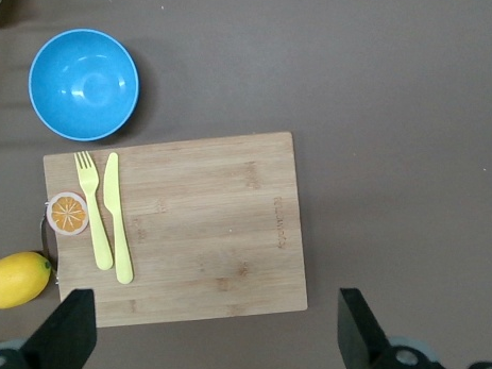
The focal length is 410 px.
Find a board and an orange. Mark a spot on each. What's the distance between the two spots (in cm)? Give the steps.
Board: at (210, 205), depth ≈ 53.7 cm
Orange: at (66, 208), depth ≈ 53.8 cm
Offset across the image ≈ 19.0 cm
Depth offset = 53.8 - 53.7 = 0.1 cm
Straight-line distance = √(offset across the image² + depth offset²) = √(19.0² + 0.1²) = 19.0 cm
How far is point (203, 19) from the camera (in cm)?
54.2
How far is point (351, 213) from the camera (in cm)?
54.8
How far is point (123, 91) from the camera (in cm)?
53.1
